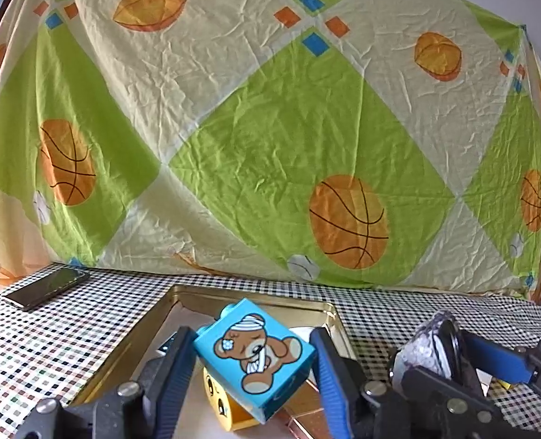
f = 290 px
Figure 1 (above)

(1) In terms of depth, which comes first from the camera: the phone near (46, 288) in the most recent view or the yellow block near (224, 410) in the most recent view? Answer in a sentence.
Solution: Between the phone near (46, 288) in the most recent view and the yellow block near (224, 410) in the most recent view, the one closer to the camera is the yellow block.
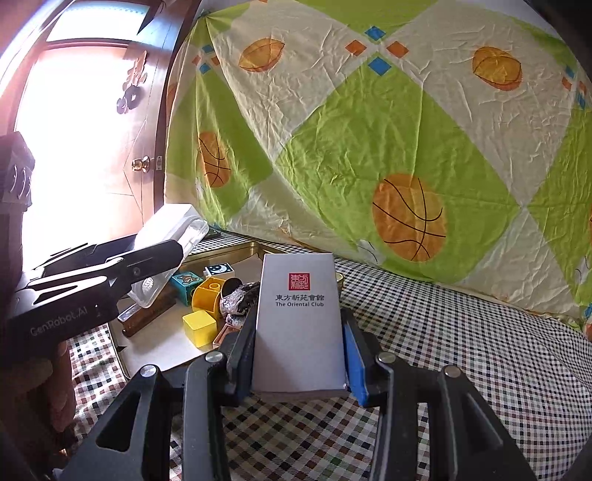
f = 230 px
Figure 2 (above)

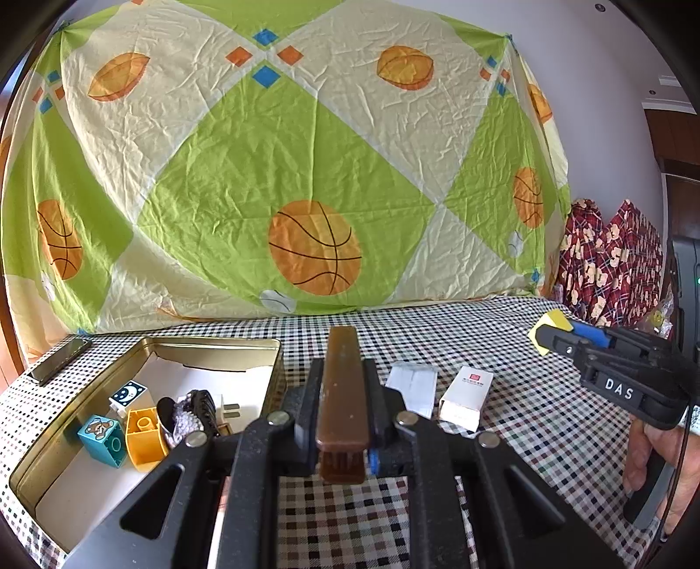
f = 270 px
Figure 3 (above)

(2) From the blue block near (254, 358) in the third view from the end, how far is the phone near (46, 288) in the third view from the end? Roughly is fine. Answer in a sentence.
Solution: The actual distance between the blue block near (254, 358) in the third view from the end and the phone near (46, 288) in the third view from the end is close to 17 inches.
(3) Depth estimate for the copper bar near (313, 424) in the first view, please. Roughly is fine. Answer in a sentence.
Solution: The camera is separated from the copper bar near (313, 424) in the first view by 6 inches.
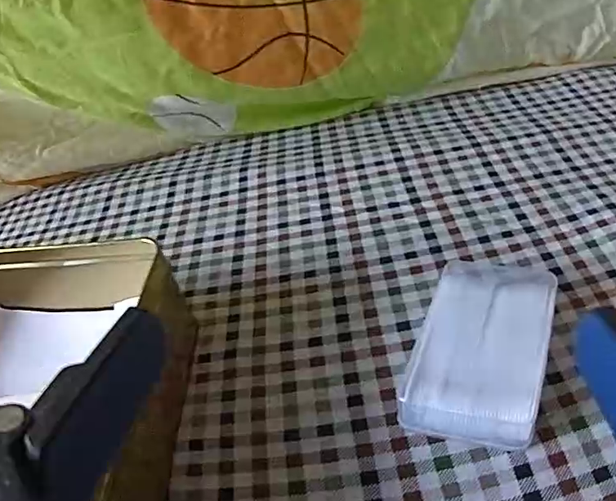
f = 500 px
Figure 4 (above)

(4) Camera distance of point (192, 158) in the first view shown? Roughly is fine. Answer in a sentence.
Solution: The camera sees point (192, 158) in the first view shown at a depth of 17 inches.
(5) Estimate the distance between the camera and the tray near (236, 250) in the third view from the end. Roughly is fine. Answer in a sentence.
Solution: Seen from the camera, the tray near (236, 250) in the third view from the end lies at a depth of 15 inches.
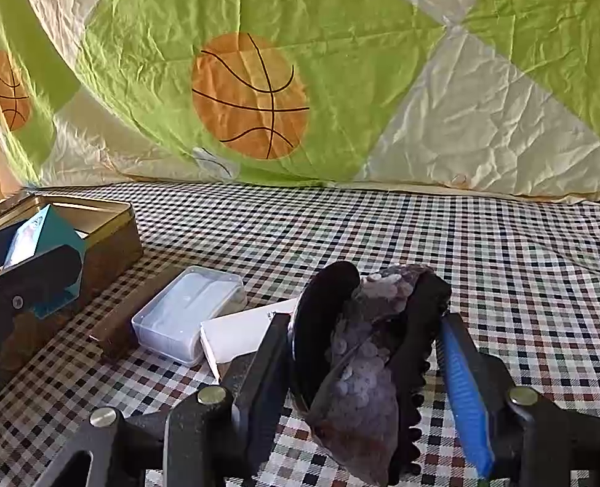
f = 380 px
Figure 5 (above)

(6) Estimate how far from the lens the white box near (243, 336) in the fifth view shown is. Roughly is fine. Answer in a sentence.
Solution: The camera sees the white box near (243, 336) in the fifth view shown at a depth of 8 inches.
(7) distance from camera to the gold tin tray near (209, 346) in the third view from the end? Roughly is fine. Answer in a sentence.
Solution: Relative to the camera, the gold tin tray near (209, 346) in the third view from the end sits at a depth of 11 inches.
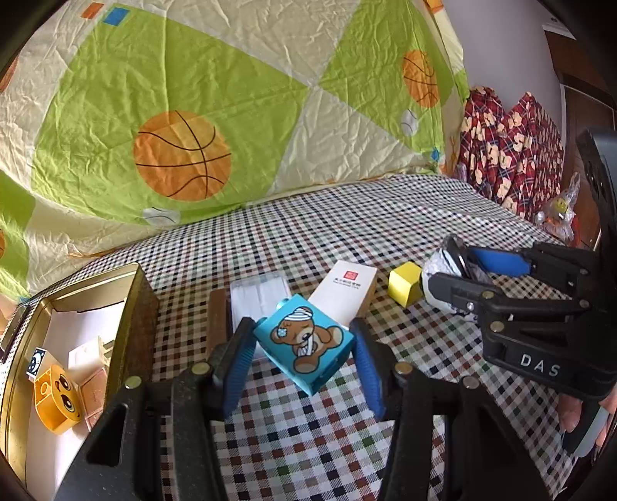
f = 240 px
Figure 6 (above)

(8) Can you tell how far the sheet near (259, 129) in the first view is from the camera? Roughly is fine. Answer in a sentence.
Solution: The sheet near (259, 129) in the first view is at a depth of 17 inches.
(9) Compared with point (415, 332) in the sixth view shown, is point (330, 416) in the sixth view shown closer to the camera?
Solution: Yes.
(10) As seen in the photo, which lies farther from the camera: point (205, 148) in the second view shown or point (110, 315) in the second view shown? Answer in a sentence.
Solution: Comparing point (110, 315) in the second view shown and point (205, 148) in the second view shown, the more distant object is point (205, 148) in the second view shown.
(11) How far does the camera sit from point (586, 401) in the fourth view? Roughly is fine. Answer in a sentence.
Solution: The estimated depth of point (586, 401) in the fourth view from the camera is 7 inches.
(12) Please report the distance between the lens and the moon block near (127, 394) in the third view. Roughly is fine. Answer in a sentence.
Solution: The z-distance from the camera to the moon block near (127, 394) in the third view is 7 inches.
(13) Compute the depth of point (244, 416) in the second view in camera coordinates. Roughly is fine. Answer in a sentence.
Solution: The z-distance from the camera to point (244, 416) in the second view is 6 inches.
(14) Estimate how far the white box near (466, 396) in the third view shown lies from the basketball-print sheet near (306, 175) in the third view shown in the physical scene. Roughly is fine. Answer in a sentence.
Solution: The Euclidean distance from the basketball-print sheet near (306, 175) in the third view shown to the white box near (466, 396) in the third view shown measures 15 inches.
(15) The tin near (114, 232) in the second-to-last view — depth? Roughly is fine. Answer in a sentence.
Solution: From the lens, the tin near (114, 232) in the second-to-last view is about 13 inches away.
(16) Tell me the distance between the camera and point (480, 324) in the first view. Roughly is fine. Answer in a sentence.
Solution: From where the picture was taken, point (480, 324) in the first view is about 15 inches away.
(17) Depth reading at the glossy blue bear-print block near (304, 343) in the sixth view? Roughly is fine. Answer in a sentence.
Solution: Seen from the camera, the glossy blue bear-print block near (304, 343) in the sixth view lies at a depth of 4 inches.
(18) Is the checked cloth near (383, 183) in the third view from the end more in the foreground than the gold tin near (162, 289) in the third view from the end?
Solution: No.
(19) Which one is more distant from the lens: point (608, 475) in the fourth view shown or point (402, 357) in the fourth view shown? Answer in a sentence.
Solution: Checking point (608, 475) in the fourth view shown against point (402, 357) in the fourth view shown, the farther from the camera turns out to be point (402, 357) in the fourth view shown.
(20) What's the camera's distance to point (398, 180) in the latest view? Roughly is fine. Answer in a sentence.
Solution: The depth of point (398, 180) in the latest view is 18 inches.
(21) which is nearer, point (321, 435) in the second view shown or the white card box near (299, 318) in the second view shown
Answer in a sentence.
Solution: Between the white card box near (299, 318) in the second view shown and point (321, 435) in the second view shown, the nearer to the camera turns out to be the white card box near (299, 318) in the second view shown.
